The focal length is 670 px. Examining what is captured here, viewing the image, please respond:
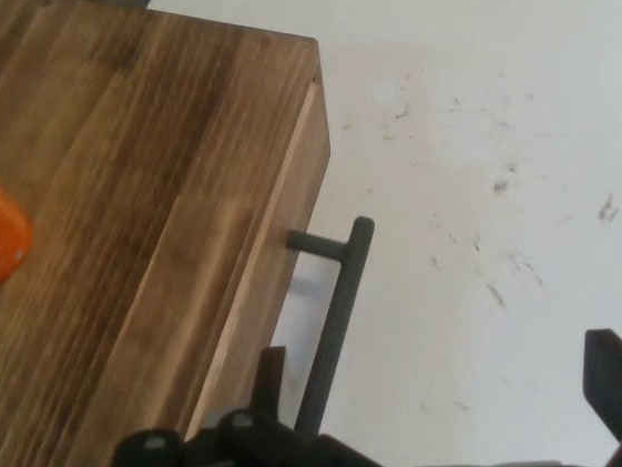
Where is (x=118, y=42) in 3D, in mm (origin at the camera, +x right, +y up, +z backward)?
(-130, 129, -459)

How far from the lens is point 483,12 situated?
0.624 m

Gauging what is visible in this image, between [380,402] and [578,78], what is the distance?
330 millimetres

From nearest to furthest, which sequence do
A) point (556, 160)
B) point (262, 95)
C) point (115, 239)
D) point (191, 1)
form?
1. point (115, 239)
2. point (262, 95)
3. point (556, 160)
4. point (191, 1)

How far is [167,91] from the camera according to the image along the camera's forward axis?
43.8cm

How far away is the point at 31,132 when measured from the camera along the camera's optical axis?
0.429 m

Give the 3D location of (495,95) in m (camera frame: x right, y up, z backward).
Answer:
(0.158, 0.118, -0.582)

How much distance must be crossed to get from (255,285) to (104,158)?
123 millimetres

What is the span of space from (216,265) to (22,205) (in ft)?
0.415

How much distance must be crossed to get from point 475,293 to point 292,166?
17.7cm

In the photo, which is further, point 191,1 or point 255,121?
point 191,1

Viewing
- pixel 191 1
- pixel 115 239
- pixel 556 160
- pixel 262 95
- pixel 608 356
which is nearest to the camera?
pixel 608 356

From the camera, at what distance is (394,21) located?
0.627 metres

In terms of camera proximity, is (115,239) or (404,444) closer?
(115,239)

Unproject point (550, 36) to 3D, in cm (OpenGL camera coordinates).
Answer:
(21.3, 17.6, -60.6)

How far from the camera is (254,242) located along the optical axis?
39.0 centimetres

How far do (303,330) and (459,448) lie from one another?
138mm

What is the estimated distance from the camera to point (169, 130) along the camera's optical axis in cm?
42.4

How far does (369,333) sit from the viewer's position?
1.624 feet

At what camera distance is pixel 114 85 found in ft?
1.452

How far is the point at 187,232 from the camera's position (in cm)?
39.0

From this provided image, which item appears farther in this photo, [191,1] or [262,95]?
[191,1]

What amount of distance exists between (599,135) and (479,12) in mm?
163
